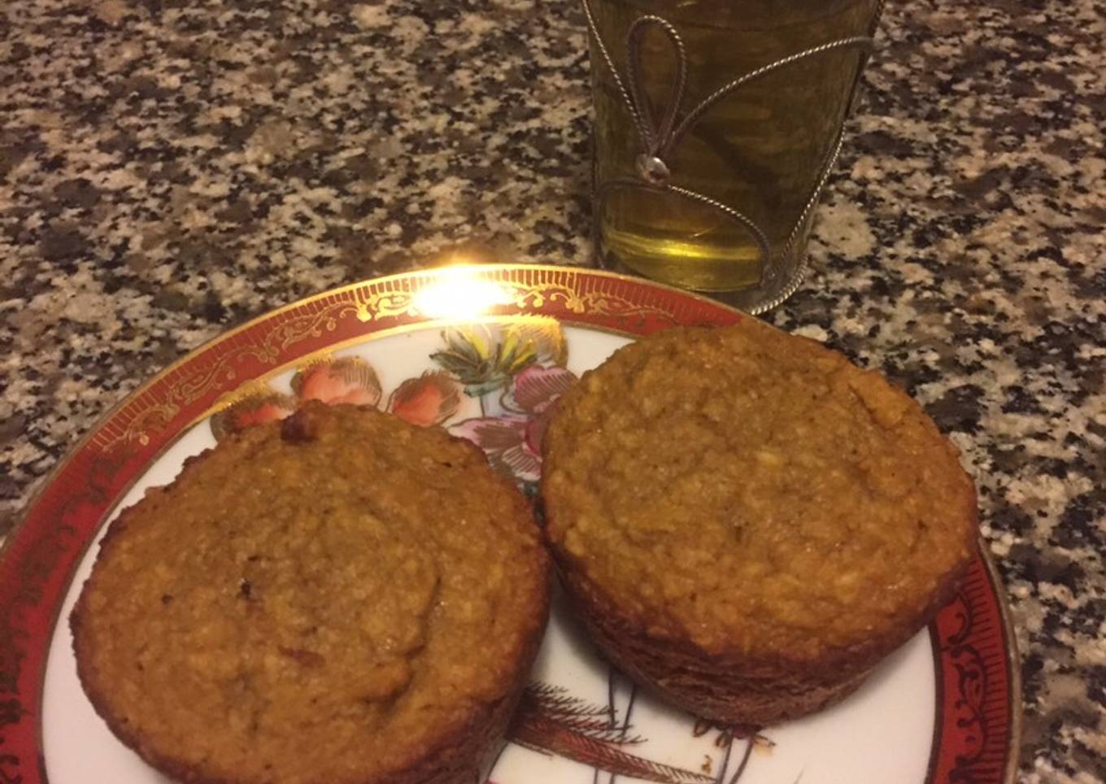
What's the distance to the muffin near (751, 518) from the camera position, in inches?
It's 10 inches away.
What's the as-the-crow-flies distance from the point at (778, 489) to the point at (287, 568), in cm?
My estimate is 8 centimeters.
